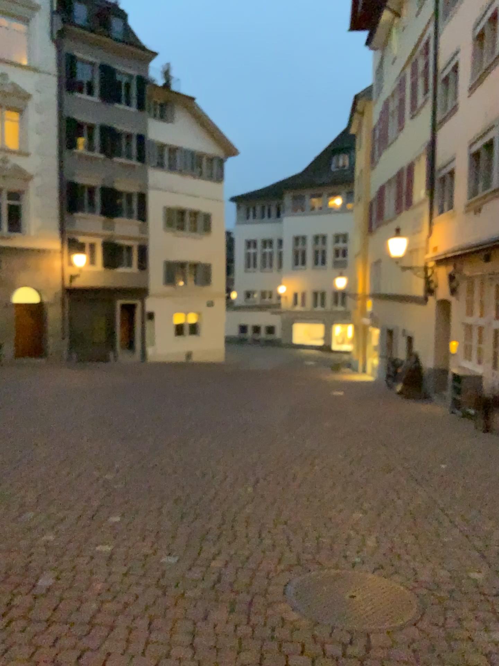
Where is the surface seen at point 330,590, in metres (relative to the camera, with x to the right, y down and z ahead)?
(0.45, 1.47, 3.09)

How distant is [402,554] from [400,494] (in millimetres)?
1357

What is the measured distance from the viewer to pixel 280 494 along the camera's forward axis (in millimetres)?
4910

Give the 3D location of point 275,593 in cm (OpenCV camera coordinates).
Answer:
(15, 145, 302)

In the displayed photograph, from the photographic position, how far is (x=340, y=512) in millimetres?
4484

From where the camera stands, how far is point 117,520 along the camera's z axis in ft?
13.3

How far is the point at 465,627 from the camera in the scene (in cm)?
277

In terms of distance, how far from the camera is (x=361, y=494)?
4973 millimetres

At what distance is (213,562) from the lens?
3.39 metres

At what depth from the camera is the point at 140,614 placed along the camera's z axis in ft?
8.92

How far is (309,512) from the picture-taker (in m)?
4.46

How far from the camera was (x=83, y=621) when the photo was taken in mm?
2615

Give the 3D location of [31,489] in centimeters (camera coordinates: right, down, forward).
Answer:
(-181, 136, 466)

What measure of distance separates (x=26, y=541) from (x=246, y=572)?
144 centimetres
